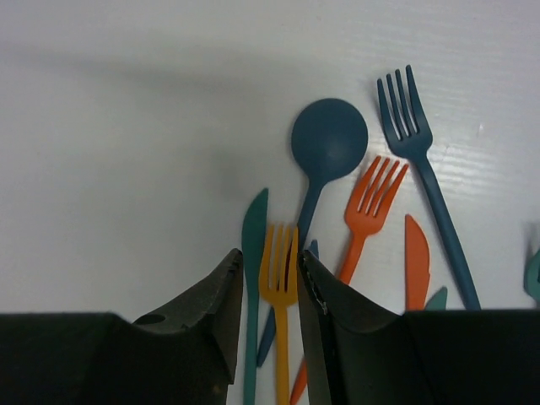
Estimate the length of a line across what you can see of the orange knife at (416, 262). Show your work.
True size: about 1.4 cm
Edge pixels: (405, 262), (428, 262)
Apparent size = 428 - 405 = 23 px
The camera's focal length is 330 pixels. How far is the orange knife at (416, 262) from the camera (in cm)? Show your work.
Distance = focal length * true size / apparent size = 330 * 1.4 / 23 = 20.1 cm
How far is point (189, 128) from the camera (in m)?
0.193
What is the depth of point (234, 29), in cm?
17.9
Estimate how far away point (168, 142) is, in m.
0.196
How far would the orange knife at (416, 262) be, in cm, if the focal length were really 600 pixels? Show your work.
Distance = focal length * true size / apparent size = 600 * 1.4 / 23 = 36.5 cm
